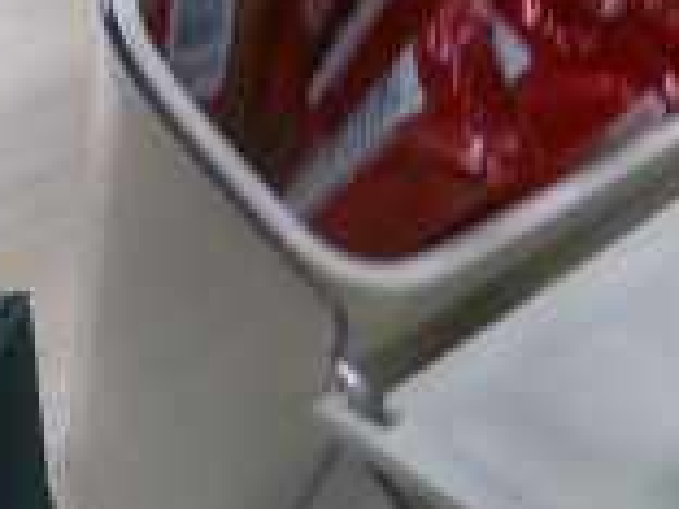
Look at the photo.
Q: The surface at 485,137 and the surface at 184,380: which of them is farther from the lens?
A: The farther one is the surface at 184,380.
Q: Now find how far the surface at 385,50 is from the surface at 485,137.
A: I get 3.1 cm.
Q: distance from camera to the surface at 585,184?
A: Around 13.2 cm.
